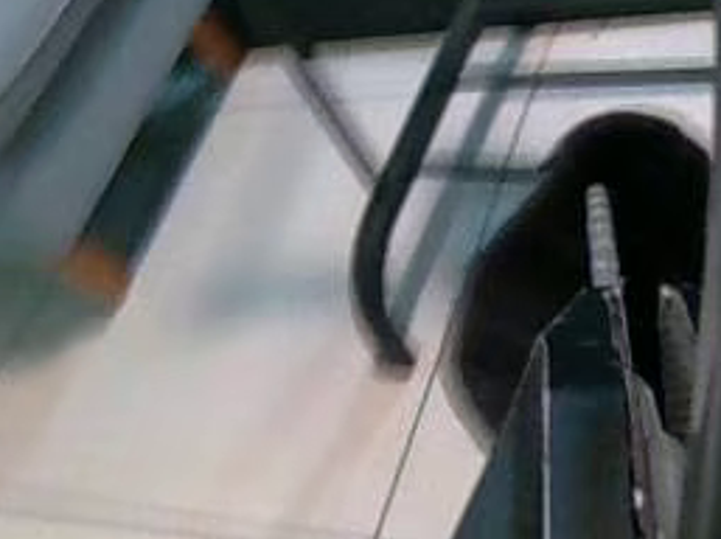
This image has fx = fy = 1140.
(1) Is the spot at (x=394, y=352) more remote from the camera than the spot at (x=122, y=332)? Write 1 for yes and 0 for no.
Solution: 0
(2) So how far away from us is the spot at (x=46, y=124) in this picture?
Solution: roughly 105.5 cm
(3) The spot at (x=287, y=464) is how far from the spot at (x=91, y=32)?
Solution: roughly 44.0 cm
(4) What is the distance between the camera and the spot at (x=35, y=18)?
Solution: roughly 101.1 cm
(5) is the camera less than 200 cm away from the spot at (x=287, y=464)
Write 1 for yes and 0 for no.
Solution: 1
(6) 40 cm — is the spot at (x=318, y=531) closer than that to the camera? Write 1 for yes and 0 for no.
Solution: 0
(7) What depth would a depth sensor at the camera report for the spot at (x=91, y=32)?
Solution: roughly 109.7 cm
(8) In three-dimensional space, how far apart are the spot at (x=318, y=531) and the spot at (x=122, y=332)?
Solution: roughly 33.8 cm
